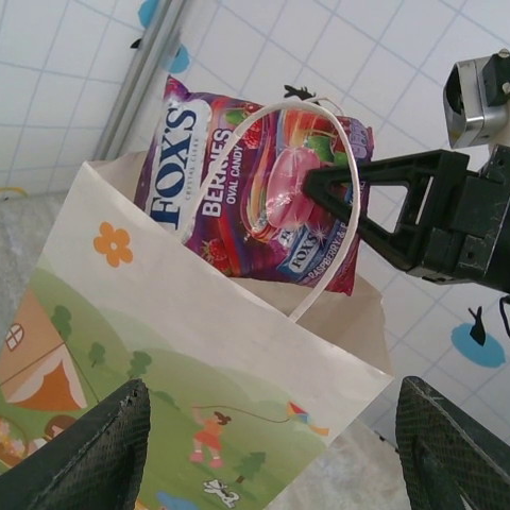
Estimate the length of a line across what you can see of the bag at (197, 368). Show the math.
Physical size: about 21.1 cm
Endpoints: (26, 291), (338, 433)
Size in pixels = sqrt((338 - 26)^2 + (433 - 291)^2) = 343 px
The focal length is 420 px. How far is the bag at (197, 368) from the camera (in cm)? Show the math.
Distance from the camera = focal length * physical size / size in pixels = 420 * 21.1 / 343 = 25.8 cm
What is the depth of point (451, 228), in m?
0.196
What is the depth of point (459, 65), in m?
0.236
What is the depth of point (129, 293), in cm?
23.7
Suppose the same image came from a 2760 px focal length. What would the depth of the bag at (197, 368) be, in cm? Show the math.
Distance from the camera = focal length * physical size / size in pixels = 2760 * 21.1 / 343 = 169.8 cm
